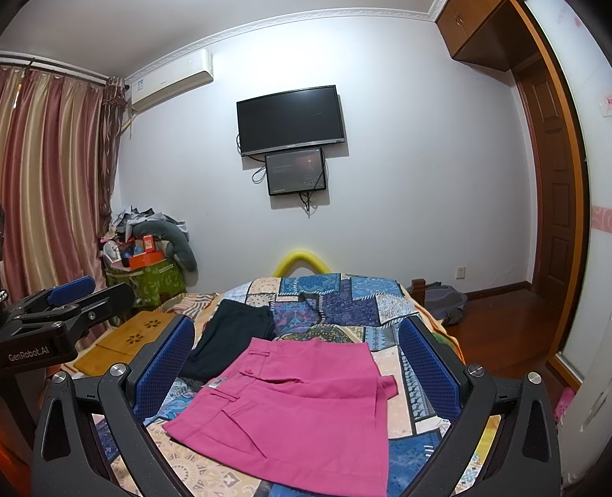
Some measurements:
By my estimate, point x=126, y=117 is 5 feet from the camera.
The z-distance from the camera to point x=147, y=147 is 6 feet.
Point x=189, y=300 appears at a camera distance of 4 feet.
From the viewpoint of this photo, point x=187, y=54 is 5 feet away.
The distance from the camera to point x=301, y=40 is 5 feet.
The scene depth at point x=464, y=192 is 5 feet.
From the lens, point x=372, y=205 is about 5 feet away.
